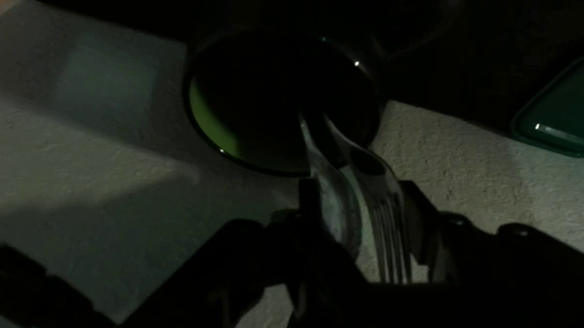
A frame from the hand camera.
(1) The dark container at pixel column 210, row 125 is how far from the camera?
A: 9 cm
B: 5 cm
C: 3 cm
D: 17 cm
Solution: D
(2) How far does the camera sit from the point at column 125, row 298?
A: 10 cm
B: 16 cm
Solution: B
(3) From the viewpoint of this shot, is the point at column 521, row 178 under 50 cm away?
A: No
B: Yes
Solution: B
(4) So which is further, the point at column 100, row 225 or the point at column 294, row 204?
A: the point at column 100, row 225
B: the point at column 294, row 204
Solution: B
(5) does the point at column 89, row 153 sit closer to the lens than the point at column 567, row 118 does
A: Yes
B: No
Solution: A
(6) Can you tell how far the point at column 402, row 253 is from the camera?
A: 32 cm
B: 7 cm
C: 15 cm
D: 3 cm
Solution: C
